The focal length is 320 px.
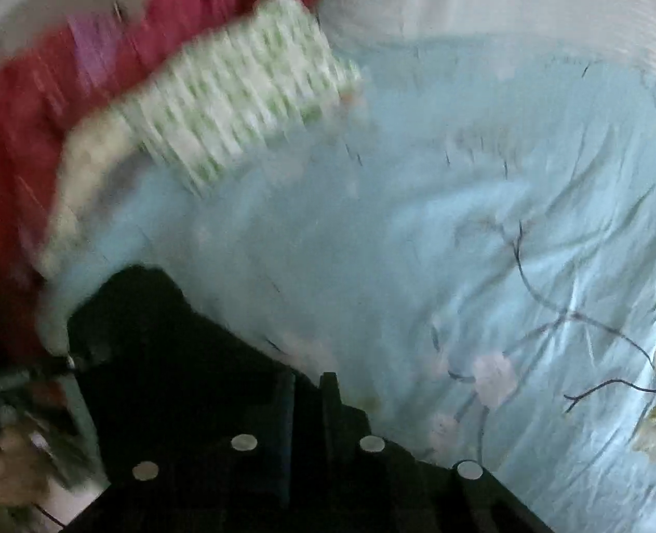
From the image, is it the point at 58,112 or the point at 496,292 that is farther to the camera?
the point at 58,112

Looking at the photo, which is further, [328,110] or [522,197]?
[328,110]

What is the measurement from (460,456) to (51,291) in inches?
20.16

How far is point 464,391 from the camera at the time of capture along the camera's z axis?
0.167 m

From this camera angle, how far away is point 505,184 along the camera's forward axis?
0.242m

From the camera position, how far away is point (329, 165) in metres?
0.317

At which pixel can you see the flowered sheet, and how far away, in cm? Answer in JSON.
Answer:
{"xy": [541, 268], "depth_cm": 17.7}

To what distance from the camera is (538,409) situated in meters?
0.136

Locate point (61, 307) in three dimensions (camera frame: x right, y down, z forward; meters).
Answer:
(-0.345, 0.044, 0.306)

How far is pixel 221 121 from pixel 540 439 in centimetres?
49.7

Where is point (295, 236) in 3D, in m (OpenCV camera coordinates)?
(-0.027, -0.026, 0.273)

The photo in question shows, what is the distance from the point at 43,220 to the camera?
0.344m

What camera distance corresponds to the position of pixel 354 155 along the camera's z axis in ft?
1.036

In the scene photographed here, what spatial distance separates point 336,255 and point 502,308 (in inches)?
5.14

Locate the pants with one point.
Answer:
(183,351)

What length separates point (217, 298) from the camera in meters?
0.257

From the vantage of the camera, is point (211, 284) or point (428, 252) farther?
point (211, 284)

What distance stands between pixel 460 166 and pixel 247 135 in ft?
0.943

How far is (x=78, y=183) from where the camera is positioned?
1.238ft
